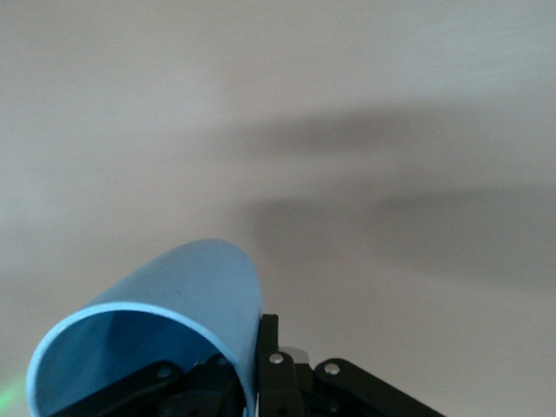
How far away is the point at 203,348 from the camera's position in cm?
18.0

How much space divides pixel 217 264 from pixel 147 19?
27.1 centimetres

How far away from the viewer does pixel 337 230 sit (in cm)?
30.0

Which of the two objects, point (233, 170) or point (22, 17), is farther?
point (22, 17)

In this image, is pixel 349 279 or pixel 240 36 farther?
pixel 349 279

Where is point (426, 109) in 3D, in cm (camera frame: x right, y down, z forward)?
(10.6, -7.3, 24.2)

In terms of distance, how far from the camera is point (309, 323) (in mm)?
344

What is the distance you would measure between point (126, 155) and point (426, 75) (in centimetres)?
30.6

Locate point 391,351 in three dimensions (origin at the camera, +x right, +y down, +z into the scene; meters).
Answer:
(0.106, 0.135, 0.318)

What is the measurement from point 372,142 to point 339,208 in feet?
0.206

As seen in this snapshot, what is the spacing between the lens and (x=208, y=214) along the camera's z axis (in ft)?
1.148

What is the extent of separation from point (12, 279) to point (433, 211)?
63.7cm

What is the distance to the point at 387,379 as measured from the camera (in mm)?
330

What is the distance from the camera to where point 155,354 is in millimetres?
165

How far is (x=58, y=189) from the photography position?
0.432 meters

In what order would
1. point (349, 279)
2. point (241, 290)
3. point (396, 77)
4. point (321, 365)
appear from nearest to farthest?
1. point (321, 365)
2. point (241, 290)
3. point (396, 77)
4. point (349, 279)

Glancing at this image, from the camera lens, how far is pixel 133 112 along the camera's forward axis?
0.346m

